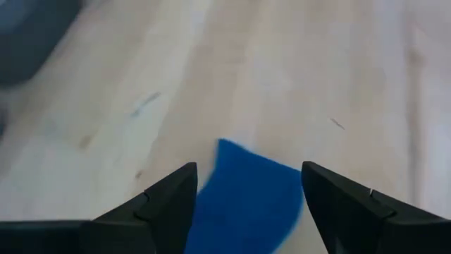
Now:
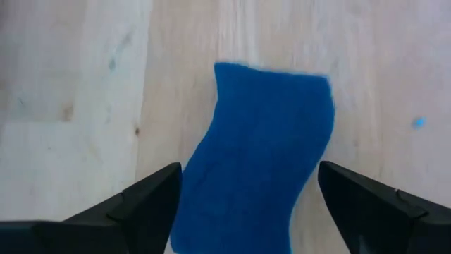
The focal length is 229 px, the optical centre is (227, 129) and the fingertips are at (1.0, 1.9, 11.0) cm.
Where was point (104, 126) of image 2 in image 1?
[112, 165]
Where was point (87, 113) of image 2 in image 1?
[101, 148]
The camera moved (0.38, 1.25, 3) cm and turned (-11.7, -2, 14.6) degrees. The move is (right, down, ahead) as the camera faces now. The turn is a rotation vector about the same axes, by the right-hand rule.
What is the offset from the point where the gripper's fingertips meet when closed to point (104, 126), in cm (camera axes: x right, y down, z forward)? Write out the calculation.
Match in image 1: (112, 165)
Lens distortion: small
With the camera's turn undone = (112, 165) rotated by (11.7, 2, -14.6) degrees = (131, 144)
Shift in x = 131 - 104 = 27 px
Pixels from centre = 131 - 227 = -96 px
Depth = (focal length * move right - pixels from centre * move ahead) / shift = (229 * 0.38 - (-96) * 3) / 27 = (87.02 - (-288)) / 27 = 375.02 / 27 = 13.9 cm
Right of the camera = (x - centre x) * depth / focal length = (104 - 227) * 13.9 / 229 = -7.5 cm
Down from the camera = (y - centre y) * depth / focal length = (126 - 129) * 13.9 / 229 = -0.2 cm
Offset = (right, down, depth) - fingertips = (-7.5, -0.2, 13.9) - (1.0, 1.9, 11.0) = (-8.5, -2.1, 2.9) cm
Between the fingers? no
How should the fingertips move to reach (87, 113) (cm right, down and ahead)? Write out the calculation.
Match in image 1: (101, 148)
Lens distortion: small
With the camera's turn undone = (101, 148) rotated by (11.7, 2, -14.6) degrees = (115, 131)
Shift in x = 115 - 87 = 28 px
Pixels from centre = 115 - 227 = -112 px
Depth = (focal length * move right - pixels from centre * move ahead) / shift = (229 * 0.38 - (-112) * 3) / 28 = (87.02 - (-336)) / 28 = 423.02 / 28 = 15.1 cm
Right of the camera ~ -9.4 cm
Down from the camera ~ -1.1 cm
Offset = (right, down, depth) - fingertips = (-9.4, -1.1, 15.1) - (1.0, 1.9, 11.0) = (-10.4, -3.0, 4.1) cm
Between the fingers? no
